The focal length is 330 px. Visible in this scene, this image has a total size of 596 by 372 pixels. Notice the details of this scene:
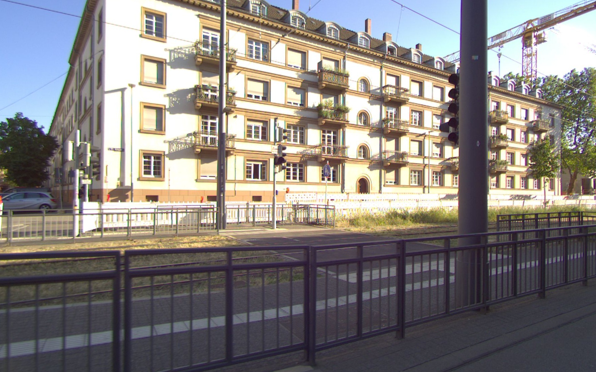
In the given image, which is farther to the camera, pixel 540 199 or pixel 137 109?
pixel 540 199

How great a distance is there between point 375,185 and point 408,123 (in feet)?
26.3

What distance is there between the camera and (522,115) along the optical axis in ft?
157

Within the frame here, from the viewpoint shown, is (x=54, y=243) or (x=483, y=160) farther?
(x=54, y=243)

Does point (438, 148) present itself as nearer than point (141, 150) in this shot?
No

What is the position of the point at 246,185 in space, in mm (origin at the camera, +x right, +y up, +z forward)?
(-4136, 31, 26524)

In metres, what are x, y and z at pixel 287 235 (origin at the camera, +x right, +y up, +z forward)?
(-0.34, -1.60, 10.99)

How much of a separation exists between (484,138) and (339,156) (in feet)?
85.8

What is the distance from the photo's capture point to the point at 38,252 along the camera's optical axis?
8.06 meters

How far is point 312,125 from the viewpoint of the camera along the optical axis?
29688mm

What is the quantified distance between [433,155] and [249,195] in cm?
2264

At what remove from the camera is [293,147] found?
1129 inches

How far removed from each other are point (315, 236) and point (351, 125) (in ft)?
73.9

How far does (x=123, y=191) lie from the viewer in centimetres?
2218

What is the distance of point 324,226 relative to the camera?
13789 mm

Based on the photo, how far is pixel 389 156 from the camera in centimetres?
3448

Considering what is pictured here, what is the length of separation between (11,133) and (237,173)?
38.5m

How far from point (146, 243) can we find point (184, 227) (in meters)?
3.68

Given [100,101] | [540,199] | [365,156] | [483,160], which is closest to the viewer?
[483,160]

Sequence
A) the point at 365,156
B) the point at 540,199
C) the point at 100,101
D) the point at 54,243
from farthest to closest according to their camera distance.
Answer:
1. the point at 365,156
2. the point at 540,199
3. the point at 100,101
4. the point at 54,243

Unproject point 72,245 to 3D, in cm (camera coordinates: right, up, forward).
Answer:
(-608, -155, 895)

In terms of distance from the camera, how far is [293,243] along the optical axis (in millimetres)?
9289

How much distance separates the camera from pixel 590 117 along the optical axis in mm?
53217
